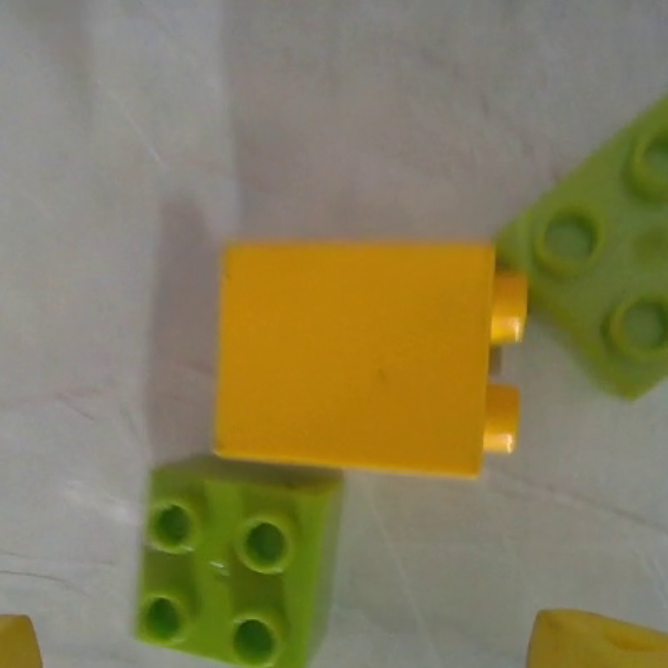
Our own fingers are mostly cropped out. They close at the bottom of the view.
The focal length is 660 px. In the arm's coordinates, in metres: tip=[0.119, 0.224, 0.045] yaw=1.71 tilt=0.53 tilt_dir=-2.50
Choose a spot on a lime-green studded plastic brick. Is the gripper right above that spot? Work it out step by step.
Lime-green studded plastic brick: at (665, 240)
Spot straight below the gripper: (307, 611)
Offset right in the image ≈ 0.053 m
Offset up in the image ≈ 0.056 m
Image right, in the arm's axes = (cos(yaw), sin(yaw)) = (cos(1.71), sin(1.71)) = (-0.139, 0.990)
Image up, in the arm's axes = (-sin(yaw), cos(yaw)) = (-0.990, -0.139)
Move = offset right × image right + offset up × image up = 0.053 × (-0.139, 0.990) + 0.056 × (-0.990, -0.139) = (-0.063, 0.045) m
Target = tip + move = (0.119, 0.224) + (-0.063, 0.045) = (0.056, 0.269) m
Distance to move = √((-0.063)² + 0.045²) = 0.077 m
Lined up (within 0.02 m)? 0.077 ≥ 0.02, so no
